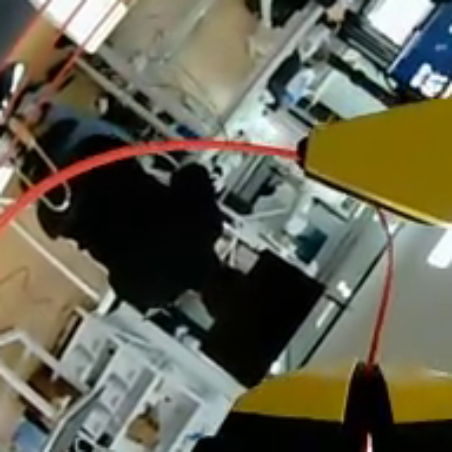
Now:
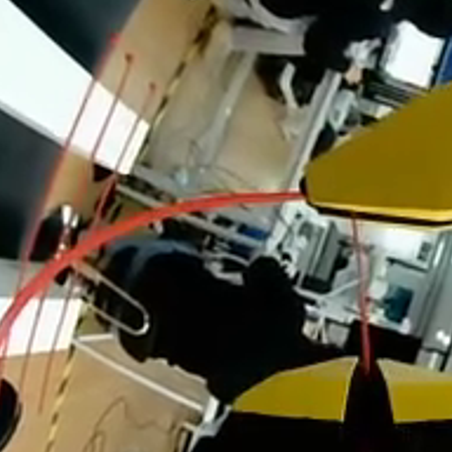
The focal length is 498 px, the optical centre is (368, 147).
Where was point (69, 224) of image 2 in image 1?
[17, 83]
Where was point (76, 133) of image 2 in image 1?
[54, 0]
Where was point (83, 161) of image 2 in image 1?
[52, 28]
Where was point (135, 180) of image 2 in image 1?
[95, 57]
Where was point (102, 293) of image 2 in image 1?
[31, 159]
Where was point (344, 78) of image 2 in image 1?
[325, 13]
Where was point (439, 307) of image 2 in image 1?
[348, 258]
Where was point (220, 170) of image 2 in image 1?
[177, 67]
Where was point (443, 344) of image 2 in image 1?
[343, 296]
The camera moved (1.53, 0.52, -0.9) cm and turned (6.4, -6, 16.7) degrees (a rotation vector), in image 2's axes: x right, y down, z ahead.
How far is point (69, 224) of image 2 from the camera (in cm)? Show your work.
Same point in image 1: (17, 83)
Lens distortion: too large to triangulate
Depth by eye ≈ 163.9 cm
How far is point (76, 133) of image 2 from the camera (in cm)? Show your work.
Same point in image 1: (54, 0)
Lens distortion: too large to triangulate
Depth by eye ≈ 38.9 cm
